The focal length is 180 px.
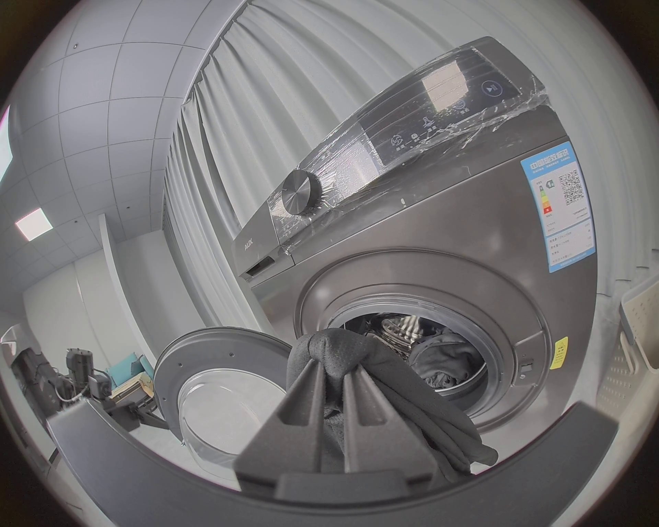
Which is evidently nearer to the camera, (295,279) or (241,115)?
(295,279)

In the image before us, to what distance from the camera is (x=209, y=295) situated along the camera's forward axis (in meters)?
1.812

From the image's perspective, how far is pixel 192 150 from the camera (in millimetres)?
1189

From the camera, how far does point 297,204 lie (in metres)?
0.219

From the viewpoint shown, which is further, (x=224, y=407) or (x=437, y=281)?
(x=224, y=407)

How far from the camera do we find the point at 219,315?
185.5 centimetres

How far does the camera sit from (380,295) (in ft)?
0.762

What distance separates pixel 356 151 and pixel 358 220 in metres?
0.076

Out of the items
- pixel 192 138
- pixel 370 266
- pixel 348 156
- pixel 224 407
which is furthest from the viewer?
pixel 192 138

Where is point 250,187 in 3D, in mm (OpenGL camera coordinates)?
(-516, 485, -1045)

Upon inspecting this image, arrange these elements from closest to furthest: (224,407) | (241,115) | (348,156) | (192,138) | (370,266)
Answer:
(348,156)
(370,266)
(224,407)
(241,115)
(192,138)

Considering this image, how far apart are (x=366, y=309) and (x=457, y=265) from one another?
133mm

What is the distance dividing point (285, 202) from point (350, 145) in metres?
0.113

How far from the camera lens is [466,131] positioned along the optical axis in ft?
0.341

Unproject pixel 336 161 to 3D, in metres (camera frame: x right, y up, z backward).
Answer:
(0.007, 0.116, -0.188)

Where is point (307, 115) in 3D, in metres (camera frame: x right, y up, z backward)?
(-0.107, 0.697, -0.691)

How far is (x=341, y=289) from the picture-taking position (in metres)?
0.270

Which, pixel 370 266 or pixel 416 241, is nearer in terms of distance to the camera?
pixel 416 241

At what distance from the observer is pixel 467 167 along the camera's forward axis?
0.399 feet

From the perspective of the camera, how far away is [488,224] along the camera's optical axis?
0.423ft

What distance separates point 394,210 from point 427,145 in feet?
0.230

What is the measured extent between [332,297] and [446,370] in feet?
0.972

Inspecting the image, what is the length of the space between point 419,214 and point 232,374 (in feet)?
1.412
